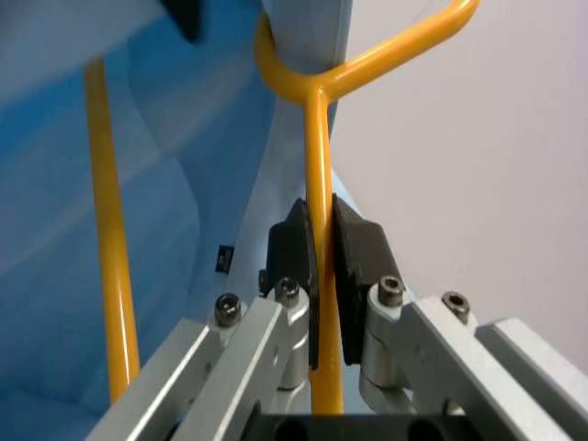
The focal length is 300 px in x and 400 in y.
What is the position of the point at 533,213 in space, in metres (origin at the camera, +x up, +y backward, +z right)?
(0.011, -0.497, 0.405)

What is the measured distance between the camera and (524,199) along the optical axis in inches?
19.74

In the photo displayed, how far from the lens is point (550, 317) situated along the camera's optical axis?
0.49 metres

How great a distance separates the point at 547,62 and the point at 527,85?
3.7 cm

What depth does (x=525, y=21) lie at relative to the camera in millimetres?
497

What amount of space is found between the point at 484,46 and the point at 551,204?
0.23 m

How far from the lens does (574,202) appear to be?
47.9cm

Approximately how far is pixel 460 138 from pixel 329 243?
50.7 centimetres

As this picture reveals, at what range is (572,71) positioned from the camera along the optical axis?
479 millimetres

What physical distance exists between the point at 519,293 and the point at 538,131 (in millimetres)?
206

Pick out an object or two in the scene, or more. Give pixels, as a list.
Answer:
- shirt [55, 184]
- yellow wire [317, 138]

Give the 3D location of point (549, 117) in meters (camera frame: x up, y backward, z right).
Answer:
(0.130, -0.488, 0.425)

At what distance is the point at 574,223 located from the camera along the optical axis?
1.572 feet

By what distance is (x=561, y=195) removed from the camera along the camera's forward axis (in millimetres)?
484

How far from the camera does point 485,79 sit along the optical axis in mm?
517
